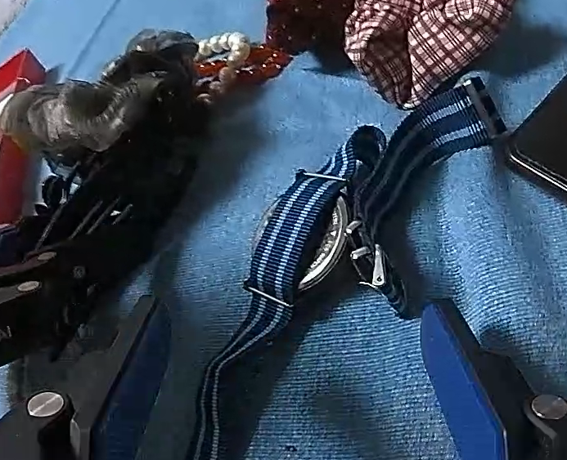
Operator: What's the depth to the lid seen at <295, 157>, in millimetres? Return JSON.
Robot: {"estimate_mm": null}
